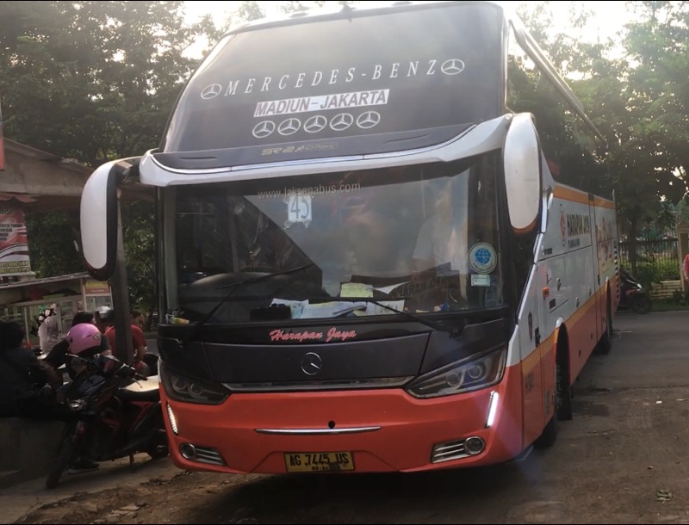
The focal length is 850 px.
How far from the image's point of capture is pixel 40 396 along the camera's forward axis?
7695 millimetres

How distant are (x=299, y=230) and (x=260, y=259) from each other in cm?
33

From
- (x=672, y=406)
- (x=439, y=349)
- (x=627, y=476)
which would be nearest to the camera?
(x=439, y=349)

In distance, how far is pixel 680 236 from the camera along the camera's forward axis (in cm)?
2648

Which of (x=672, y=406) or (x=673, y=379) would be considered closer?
(x=672, y=406)

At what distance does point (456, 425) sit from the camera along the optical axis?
5242mm

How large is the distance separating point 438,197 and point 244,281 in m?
1.40

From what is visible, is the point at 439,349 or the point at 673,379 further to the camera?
the point at 673,379

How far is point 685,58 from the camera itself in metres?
20.4

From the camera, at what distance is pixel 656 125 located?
21.1 meters

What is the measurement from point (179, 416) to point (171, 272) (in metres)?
0.99

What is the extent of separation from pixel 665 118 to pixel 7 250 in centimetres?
1697

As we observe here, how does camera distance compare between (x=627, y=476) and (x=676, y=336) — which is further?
(x=676, y=336)

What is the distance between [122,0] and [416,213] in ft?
42.1

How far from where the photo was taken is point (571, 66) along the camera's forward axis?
25578 millimetres

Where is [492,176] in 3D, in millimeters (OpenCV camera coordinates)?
(964, -559, 5523)

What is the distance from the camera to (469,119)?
5.73 m

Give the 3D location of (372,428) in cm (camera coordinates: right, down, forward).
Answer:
(17, 103, 526)

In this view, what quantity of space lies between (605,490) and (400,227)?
96.3 inches

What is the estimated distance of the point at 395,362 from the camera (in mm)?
5262

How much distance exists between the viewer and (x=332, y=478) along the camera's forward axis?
22.2ft

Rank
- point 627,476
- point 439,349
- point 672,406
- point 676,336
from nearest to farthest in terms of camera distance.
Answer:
point 439,349, point 627,476, point 672,406, point 676,336

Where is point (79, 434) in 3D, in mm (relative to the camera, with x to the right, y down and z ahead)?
(-2323, 1507, 7426)
